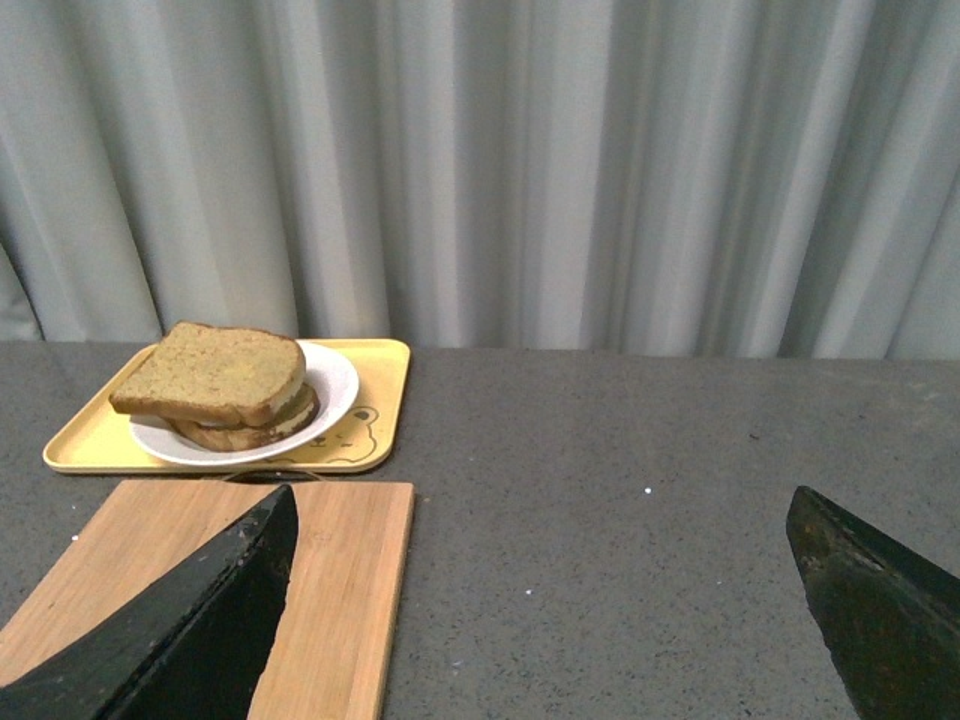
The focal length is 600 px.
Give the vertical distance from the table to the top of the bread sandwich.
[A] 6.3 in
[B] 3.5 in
B
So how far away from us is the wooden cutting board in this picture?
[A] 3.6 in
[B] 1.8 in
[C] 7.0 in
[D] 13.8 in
D
